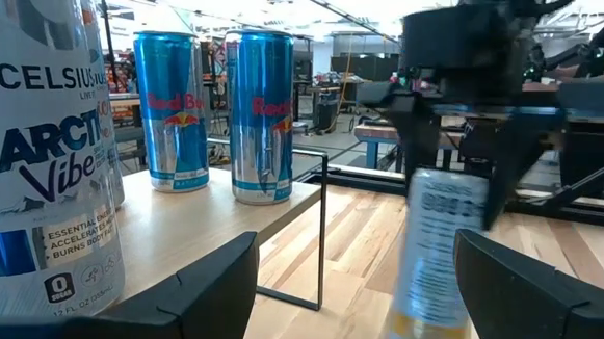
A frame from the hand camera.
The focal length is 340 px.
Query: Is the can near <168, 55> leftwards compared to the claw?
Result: yes
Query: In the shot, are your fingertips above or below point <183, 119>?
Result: below
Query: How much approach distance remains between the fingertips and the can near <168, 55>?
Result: approx. 8 inches
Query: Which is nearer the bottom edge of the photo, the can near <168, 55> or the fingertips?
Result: the fingertips
